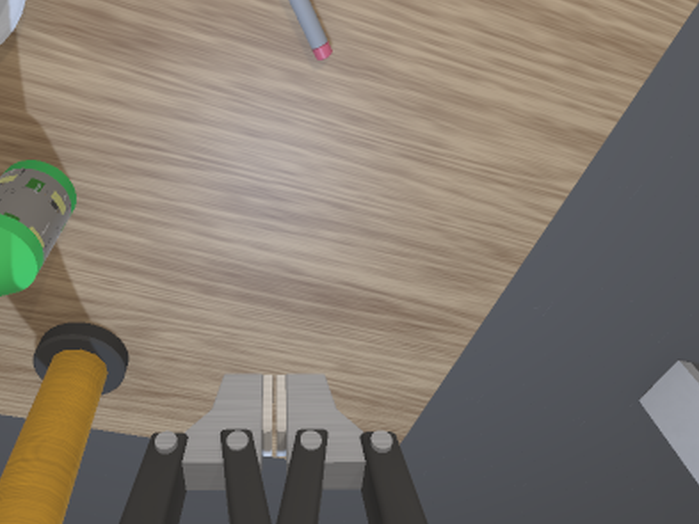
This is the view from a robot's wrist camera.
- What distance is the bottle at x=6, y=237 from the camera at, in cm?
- 33.3 cm.
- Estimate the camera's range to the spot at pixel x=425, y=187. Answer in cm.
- 47.0 cm.
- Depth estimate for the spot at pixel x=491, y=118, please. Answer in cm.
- 44.0 cm.
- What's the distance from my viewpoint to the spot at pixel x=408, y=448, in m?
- 1.849 m.
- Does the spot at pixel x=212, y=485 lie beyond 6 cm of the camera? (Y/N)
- Y.
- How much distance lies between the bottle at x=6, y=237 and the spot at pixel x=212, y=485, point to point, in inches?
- 11.7 in.
